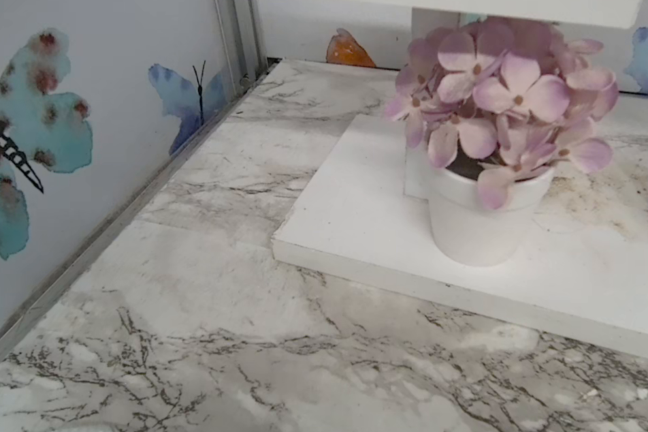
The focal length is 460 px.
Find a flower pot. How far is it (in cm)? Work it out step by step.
Position in the image: (476, 235)
Edges: (430, 217), (532, 217)
Span in the image = 532 - 430 = 102 px
Real span ~ 5.2 cm
Distance from the camera = focal length * real span / span in the image = 460 * 5.2 / 102 = 23.5 cm
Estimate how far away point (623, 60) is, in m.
0.460
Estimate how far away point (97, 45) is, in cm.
34.5
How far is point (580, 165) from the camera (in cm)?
20.1
